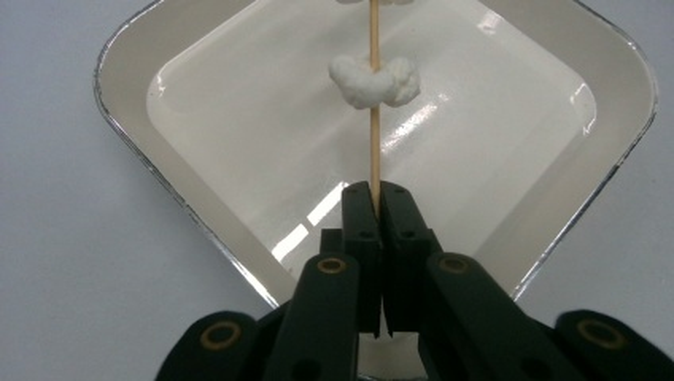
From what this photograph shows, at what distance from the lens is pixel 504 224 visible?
117 millimetres

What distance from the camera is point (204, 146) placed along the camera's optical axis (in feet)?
0.41

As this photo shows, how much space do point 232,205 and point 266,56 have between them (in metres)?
0.06

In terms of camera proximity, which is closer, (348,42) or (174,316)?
(174,316)

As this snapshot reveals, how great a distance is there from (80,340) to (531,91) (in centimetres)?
17.8

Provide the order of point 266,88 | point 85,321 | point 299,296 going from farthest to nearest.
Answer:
point 266,88
point 85,321
point 299,296

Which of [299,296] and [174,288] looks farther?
[174,288]

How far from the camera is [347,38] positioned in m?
0.14

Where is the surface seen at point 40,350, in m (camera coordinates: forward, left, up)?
(0.103, 0.089, -0.048)

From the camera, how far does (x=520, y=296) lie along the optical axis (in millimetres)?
112

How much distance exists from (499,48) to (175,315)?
0.15 metres

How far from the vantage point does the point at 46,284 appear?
109 millimetres

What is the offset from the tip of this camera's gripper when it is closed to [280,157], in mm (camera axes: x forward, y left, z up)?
(10, 30, 19)

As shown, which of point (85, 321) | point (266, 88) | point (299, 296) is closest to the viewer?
point (299, 296)

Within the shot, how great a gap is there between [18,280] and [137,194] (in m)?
0.04

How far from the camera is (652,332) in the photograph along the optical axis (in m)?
0.11

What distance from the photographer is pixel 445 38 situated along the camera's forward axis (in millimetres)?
141

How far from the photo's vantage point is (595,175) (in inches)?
4.33

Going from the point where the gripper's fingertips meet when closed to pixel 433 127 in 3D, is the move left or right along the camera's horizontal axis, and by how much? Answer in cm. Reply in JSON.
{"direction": "right", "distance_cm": 2.6}

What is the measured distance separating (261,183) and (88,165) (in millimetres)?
62

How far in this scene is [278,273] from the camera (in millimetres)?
105

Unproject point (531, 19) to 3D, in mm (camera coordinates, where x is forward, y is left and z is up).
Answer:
(138, -78, 69)

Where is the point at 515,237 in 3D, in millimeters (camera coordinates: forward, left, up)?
(116, -60, -16)

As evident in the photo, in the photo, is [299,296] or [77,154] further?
[77,154]

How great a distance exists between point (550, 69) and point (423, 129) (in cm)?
6.1

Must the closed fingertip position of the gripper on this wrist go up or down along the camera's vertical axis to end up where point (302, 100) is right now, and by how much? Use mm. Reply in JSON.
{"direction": "up", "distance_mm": 41}

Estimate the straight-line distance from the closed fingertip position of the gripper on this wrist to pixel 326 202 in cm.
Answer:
1.5
